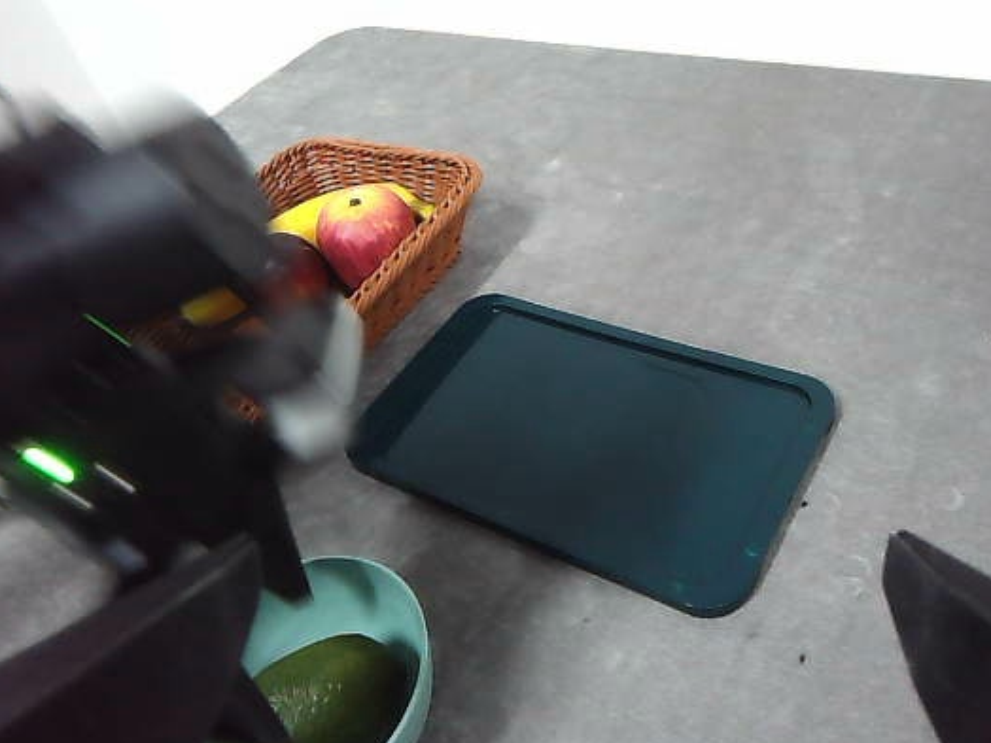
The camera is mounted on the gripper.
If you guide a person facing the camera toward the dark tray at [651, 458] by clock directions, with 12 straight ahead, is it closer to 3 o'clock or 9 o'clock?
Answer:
9 o'clock
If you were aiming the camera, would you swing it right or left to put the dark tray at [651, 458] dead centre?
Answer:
right
